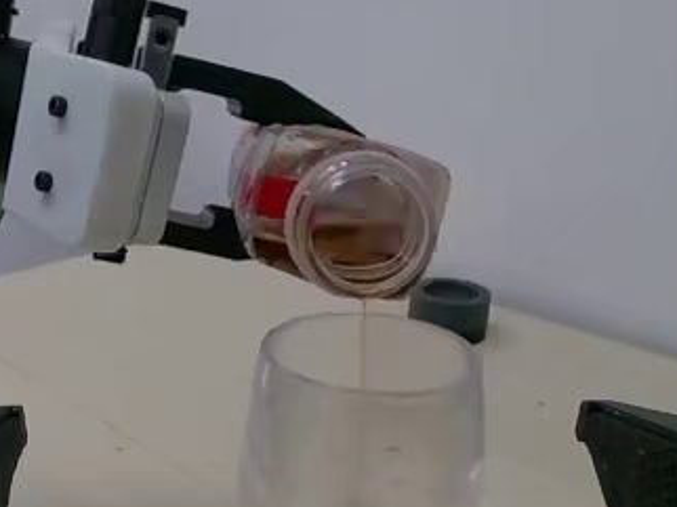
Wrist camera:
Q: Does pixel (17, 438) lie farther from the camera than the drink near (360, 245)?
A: No
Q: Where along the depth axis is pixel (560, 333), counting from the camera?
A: 67.8 cm
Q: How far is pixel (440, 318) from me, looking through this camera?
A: 65.2 cm
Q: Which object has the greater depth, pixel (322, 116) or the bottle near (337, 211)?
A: Pixel (322, 116)
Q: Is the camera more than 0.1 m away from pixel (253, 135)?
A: Yes
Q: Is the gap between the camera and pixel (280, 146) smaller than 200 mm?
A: No
